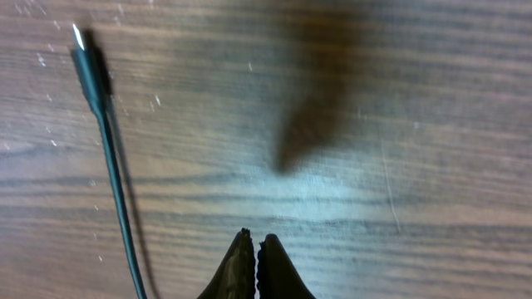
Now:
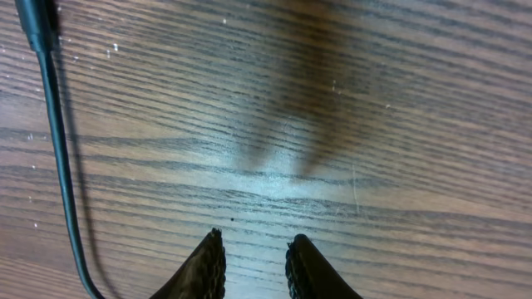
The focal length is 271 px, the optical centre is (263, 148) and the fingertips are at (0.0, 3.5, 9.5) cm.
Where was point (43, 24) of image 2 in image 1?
[99, 91]
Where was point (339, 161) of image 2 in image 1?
[374, 183]
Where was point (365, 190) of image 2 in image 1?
[404, 208]
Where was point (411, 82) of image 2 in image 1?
[438, 102]
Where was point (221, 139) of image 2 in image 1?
[258, 172]
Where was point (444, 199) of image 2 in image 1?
[491, 212]
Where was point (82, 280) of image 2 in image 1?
[139, 296]
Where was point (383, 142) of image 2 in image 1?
[417, 161]
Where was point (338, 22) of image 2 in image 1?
[355, 56]
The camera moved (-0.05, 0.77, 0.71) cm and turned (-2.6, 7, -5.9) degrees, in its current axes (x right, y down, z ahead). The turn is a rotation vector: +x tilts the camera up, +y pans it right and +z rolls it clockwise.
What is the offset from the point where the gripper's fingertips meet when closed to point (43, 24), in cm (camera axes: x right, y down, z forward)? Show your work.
Same point in image 1: (99, 91)
Lens distortion: small
Corrected for the turn = (99, 91) rotated by (2.6, -7, 5.9) degrees = (56, 52)
Parallax in y = 52 − 24 = 28 px
Pixels from centre = 52 − 148 = -96 px
Depth = (focal length × move down − pixels from centre × move ahead) / parallax = (271 × 0.77 − (-96) × 0.71) / 28 = (208.67 − (-68.16)) / 28 = 276.83 / 28 = 9.9 cm
Right of the camera ≈ -8.2 cm
Down from the camera ≈ -4.6 cm
Offset = (right, down, depth) − fingertips = (-8.2, -4.6, 9.9) − (0.0, 3.5, 9.5) = (-8.2, -8.1, 0.4) cm
If I closed now, would that point be between the fingertips? no
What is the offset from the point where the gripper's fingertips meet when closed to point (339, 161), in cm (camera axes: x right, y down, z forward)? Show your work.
Same point in image 1: (374, 183)
Lens distortion: small
Corrected for the turn = (374, 183) rotated by (2.6, -7, 5.9) degrees = (333, 178)
Parallax in y = 178 − 161 = 17 px
Pixels from centre = 178 − 148 = 30 px
Depth = (focal length × move down − pixels from centre × move ahead) / parallax = (271 × 0.77 − 30 × 0.71) / 17 = (208.67 − 21.3) / 17 = 187.37 / 17 = 11.0 cm
Right of the camera = (x − centre x) × depth / focal length = (339 − 263) × 11.0 / 271 = 3.1 cm
Down from the camera = (y − centre y) × depth / focal length = (161 − 148) × 11.0 / 271 = 0.5 cm
Offset = (right, down, depth) − fingertips = (3.1, 0.5, 11.0) − (0.0, 3.5, 9.5) = (3.1, -3.0, 1.5) cm
If I closed now, would that point be between the fingertips? no
